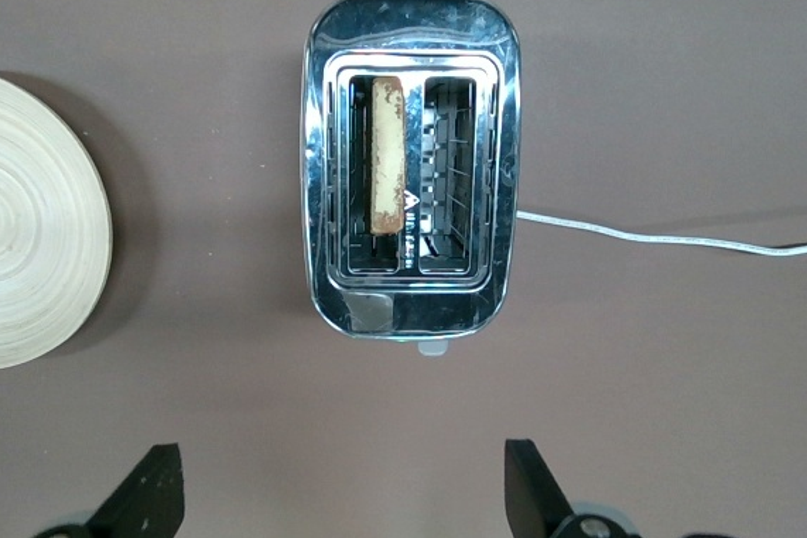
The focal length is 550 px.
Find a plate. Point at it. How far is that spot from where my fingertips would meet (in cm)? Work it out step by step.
Where the fingertips would meet: pixel (344, 451), depth ≈ 16.4 cm
Plate: pixel (17, 211), depth ≈ 55.2 cm
Ahead = object depth − fingertip depth = 55.2 − 16.4 = 38.8 cm
Right of the fingertips ≈ -35.8 cm
Down from the fingertips ≈ -10.2 cm
Total distance = √(ahead² + right² + down²) = √(38.8² + (-35.8)² + (-10.2)²) = 53.8 cm
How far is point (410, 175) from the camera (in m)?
0.388
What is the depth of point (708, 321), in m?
0.600
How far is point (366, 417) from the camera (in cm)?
61.9
